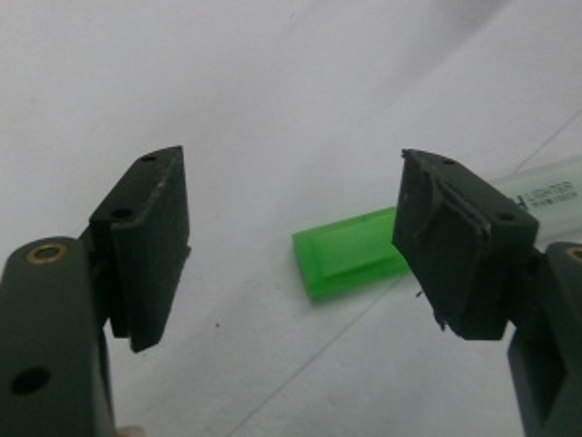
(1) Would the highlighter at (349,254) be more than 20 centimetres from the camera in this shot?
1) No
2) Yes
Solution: 1) No
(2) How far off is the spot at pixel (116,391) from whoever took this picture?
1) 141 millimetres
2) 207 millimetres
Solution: 1) 141 millimetres
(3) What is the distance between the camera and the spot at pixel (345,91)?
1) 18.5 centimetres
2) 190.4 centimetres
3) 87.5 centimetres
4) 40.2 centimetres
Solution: 1) 18.5 centimetres
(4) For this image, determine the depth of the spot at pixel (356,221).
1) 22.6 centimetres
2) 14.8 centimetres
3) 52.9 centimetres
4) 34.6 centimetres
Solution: 2) 14.8 centimetres
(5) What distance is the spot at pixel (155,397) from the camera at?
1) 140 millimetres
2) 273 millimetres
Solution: 1) 140 millimetres
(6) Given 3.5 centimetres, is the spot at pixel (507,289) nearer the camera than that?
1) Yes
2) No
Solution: 2) No
